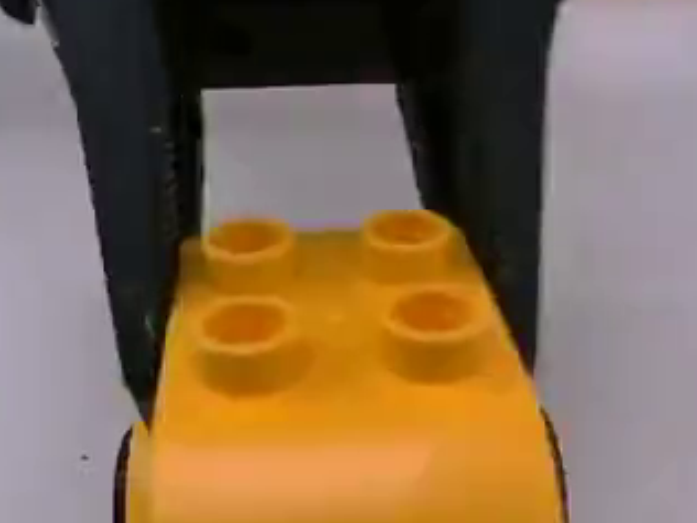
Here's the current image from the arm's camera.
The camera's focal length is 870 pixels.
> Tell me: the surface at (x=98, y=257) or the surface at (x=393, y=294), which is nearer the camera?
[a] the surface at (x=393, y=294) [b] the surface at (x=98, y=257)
a
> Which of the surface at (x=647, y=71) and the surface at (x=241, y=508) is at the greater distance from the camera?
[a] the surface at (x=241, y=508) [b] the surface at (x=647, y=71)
b
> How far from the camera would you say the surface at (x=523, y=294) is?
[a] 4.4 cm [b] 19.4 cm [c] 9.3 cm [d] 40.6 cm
c
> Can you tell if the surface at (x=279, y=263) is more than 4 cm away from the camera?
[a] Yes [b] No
a
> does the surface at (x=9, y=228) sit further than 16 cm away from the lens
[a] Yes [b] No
a
